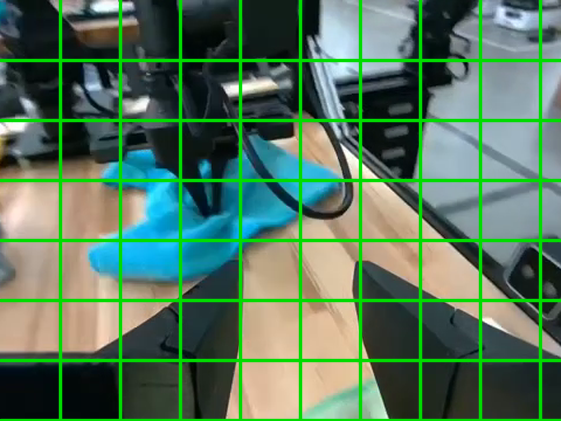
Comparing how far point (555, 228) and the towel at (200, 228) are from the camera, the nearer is the towel at (200, 228).
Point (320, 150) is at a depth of 0.526 m.
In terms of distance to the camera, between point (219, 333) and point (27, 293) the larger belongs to point (27, 293).
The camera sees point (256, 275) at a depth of 0.341 m.
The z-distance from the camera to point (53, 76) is 0.485 m.
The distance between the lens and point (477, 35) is 4.521 m.
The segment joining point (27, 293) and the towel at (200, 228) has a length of 0.164 m.
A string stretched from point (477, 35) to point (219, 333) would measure 5.445 m.
